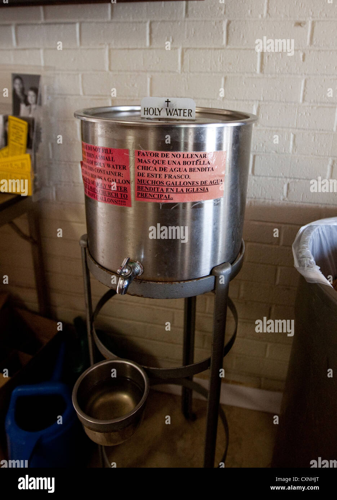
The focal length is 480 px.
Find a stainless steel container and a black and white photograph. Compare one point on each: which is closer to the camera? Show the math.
Stainless steel container: at (160, 214), depth ≈ 93.1 cm
Black and white photograph: at (26, 95), depth ≈ 140.5 cm
Compare the depths: 93.1 < 140.5
Closer: stainless steel container
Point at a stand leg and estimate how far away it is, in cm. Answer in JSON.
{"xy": [216, 358], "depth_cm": 107.5}
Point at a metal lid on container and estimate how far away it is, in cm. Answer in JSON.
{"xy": [136, 119], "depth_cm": 105.3}
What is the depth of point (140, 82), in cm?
133.1
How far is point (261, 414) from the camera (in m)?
1.628
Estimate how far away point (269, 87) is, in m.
1.251
